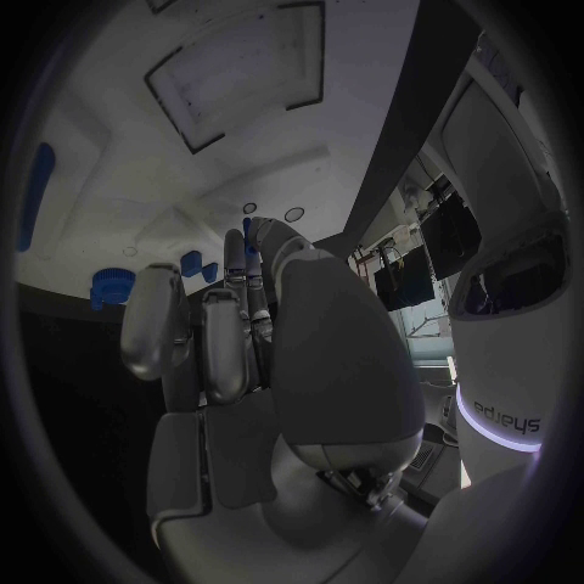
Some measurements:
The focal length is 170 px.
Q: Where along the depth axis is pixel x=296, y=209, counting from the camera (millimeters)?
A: 159 mm from the camera.
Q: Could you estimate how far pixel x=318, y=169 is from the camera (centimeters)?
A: Its depth is about 11.9 cm.
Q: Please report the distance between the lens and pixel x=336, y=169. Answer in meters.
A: Roughly 0.131 m.
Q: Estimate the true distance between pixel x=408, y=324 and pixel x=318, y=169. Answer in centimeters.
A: 380.1 cm or so.
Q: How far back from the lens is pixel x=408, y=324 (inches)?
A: Looks like 113.9 in.
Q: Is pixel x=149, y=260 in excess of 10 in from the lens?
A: No.
